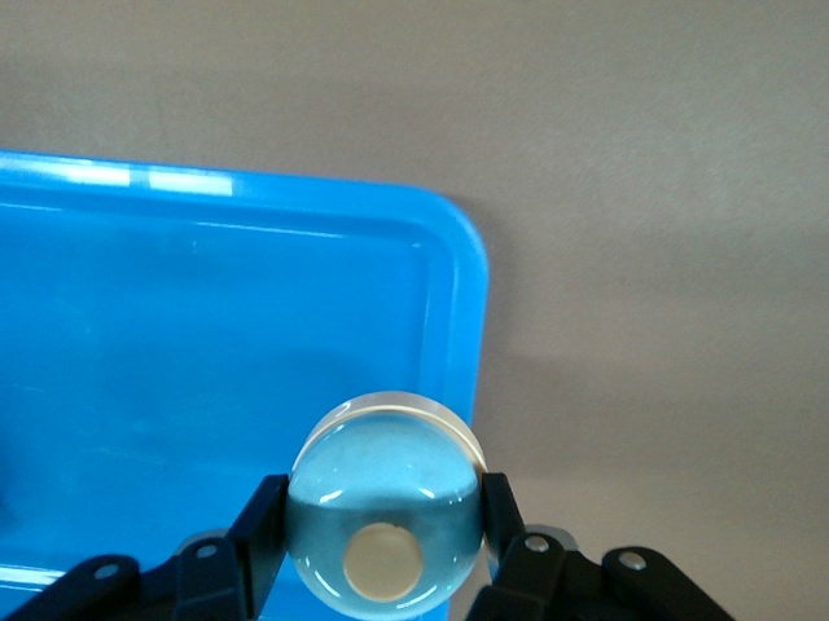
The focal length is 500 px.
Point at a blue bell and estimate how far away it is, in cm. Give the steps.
Pixel: (387, 510)
Endpoints: (287, 503), (482, 507)
Size in pixels = √((482 − 287)² + (507 − 503)²) = 195 px
Real size ≈ 5.3 cm
Depth = focal length × real size ÷ size in pixels = 500 × 5.3 ÷ 195 = 13.6 cm
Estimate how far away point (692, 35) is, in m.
0.210
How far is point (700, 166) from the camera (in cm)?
22.0
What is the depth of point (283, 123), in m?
0.226
